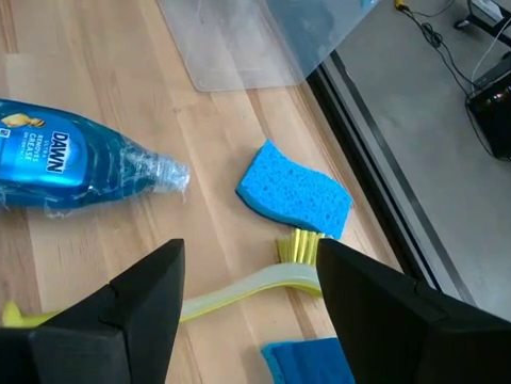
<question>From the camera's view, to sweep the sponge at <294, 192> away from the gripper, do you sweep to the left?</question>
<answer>no</answer>
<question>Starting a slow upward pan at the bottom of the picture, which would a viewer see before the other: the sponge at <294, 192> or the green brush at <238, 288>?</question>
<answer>the green brush</answer>
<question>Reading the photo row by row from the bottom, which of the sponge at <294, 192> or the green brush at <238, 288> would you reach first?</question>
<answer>the green brush</answer>
